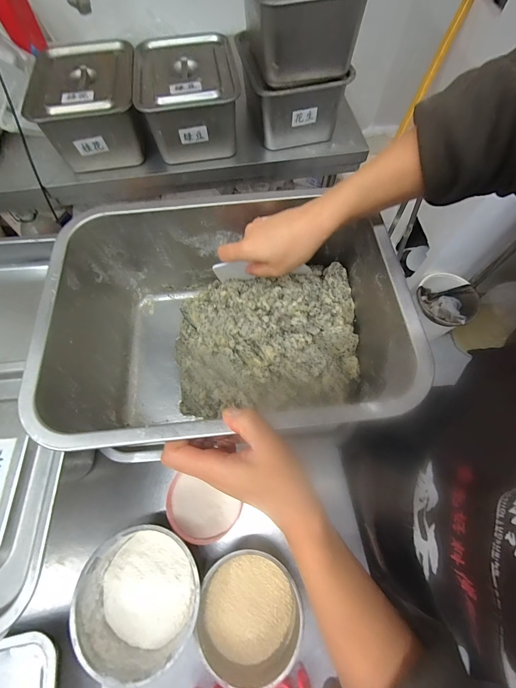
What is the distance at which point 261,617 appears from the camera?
0.383 meters

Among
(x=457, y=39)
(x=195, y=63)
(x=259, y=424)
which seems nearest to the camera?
(x=259, y=424)

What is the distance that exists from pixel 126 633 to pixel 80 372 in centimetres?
36.5

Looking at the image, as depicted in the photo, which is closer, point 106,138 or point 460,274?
point 106,138

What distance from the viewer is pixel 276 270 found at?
31.7 centimetres

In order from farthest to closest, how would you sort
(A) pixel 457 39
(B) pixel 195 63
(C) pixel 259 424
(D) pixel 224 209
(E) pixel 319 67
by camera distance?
1. (A) pixel 457 39
2. (B) pixel 195 63
3. (E) pixel 319 67
4. (D) pixel 224 209
5. (C) pixel 259 424

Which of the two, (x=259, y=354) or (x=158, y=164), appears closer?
(x=259, y=354)

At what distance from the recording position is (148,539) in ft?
1.427

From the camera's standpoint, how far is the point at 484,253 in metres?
1.143

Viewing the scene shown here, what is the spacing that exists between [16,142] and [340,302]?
1049mm

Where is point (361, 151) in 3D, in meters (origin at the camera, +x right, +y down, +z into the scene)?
(0.300, -0.555, 0.831)

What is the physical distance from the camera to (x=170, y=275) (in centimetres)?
42.1

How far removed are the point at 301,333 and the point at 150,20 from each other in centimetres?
144.9

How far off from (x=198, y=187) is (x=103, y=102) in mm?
281

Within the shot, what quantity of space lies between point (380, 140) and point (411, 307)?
4.164ft

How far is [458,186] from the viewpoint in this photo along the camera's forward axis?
0.264m

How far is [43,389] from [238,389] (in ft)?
0.631

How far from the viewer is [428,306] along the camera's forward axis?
1.294m

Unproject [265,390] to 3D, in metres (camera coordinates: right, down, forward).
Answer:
(0.009, 0.056, 0.348)

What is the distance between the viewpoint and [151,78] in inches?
28.65

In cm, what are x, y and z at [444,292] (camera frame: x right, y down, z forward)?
(84.1, -23.3, 130.1)

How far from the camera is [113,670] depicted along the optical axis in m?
0.338

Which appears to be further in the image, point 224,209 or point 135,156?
point 135,156
